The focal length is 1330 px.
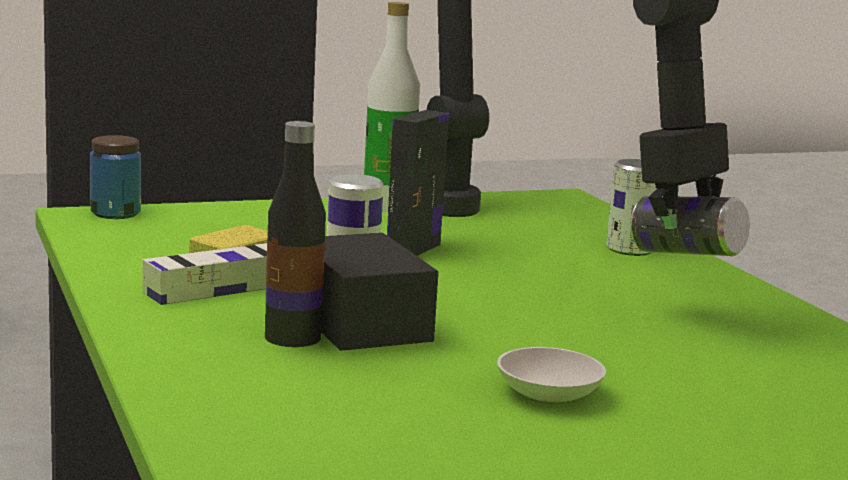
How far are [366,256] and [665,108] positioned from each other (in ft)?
1.23

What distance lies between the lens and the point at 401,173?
170.5cm

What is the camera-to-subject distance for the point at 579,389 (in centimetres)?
125.9

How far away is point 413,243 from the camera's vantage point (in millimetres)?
1729

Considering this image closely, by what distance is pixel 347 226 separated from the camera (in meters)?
1.59

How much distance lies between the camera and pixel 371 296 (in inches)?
54.56

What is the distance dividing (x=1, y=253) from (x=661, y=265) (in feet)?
11.43

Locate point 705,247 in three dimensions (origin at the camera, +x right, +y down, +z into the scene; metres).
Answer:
(0.314, 0.008, 1.485)

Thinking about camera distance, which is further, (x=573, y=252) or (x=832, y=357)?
(x=573, y=252)

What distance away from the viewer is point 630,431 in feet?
4.04

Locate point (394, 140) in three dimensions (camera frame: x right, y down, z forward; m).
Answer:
(-0.038, -0.127, 1.699)

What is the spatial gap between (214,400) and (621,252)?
74.3cm

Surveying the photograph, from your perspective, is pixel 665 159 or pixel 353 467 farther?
pixel 665 159

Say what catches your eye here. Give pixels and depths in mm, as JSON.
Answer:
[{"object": "box", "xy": [205, 274], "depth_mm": 1519}, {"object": "bowl", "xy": [551, 373], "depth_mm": 1341}]

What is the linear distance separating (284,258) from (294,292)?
0.123ft

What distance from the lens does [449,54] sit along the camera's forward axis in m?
1.92

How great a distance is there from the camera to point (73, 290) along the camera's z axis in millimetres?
1527
